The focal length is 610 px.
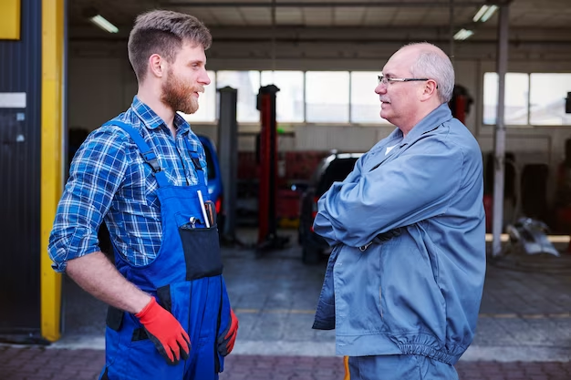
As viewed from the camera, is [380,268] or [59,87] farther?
[59,87]

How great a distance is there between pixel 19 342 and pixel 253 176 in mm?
13508

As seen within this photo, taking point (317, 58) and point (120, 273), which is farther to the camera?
point (317, 58)

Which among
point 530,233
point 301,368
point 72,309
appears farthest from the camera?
point 530,233

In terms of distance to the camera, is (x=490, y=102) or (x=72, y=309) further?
(x=490, y=102)

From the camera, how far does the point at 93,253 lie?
1.93 metres

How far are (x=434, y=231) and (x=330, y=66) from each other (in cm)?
1793

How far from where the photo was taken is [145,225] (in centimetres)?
203

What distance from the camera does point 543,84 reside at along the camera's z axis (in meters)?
19.7

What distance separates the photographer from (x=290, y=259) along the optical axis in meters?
10.8

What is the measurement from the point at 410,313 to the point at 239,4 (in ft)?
37.2

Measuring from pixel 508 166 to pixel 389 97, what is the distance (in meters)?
16.0

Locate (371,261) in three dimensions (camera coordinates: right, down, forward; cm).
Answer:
(29, 24, 208)

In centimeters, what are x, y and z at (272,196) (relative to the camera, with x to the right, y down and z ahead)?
(-26, 12, 1194)

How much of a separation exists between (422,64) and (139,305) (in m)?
1.27

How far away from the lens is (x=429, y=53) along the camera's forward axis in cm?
219

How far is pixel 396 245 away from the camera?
81.4 inches

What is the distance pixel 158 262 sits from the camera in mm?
2021

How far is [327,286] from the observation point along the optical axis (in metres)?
2.22

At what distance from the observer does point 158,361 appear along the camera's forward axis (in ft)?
6.70

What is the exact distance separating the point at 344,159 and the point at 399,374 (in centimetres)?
756

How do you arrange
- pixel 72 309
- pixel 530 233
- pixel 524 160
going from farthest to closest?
1. pixel 524 160
2. pixel 530 233
3. pixel 72 309

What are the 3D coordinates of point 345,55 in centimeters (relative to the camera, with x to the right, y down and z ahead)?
(187, -423, 1925)
